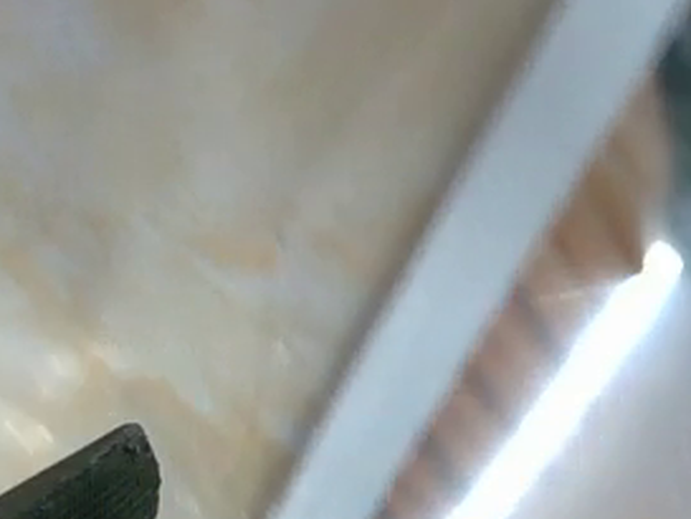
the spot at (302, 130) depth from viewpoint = 16.8 centimetres.
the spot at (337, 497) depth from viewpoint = 19.1 centimetres.
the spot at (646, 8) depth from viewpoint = 16.5 centimetres.
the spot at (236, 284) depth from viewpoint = 17.5 centimetres.
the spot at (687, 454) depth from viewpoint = 19.3 centimetres.
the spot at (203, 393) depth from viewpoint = 18.2 centimetres.
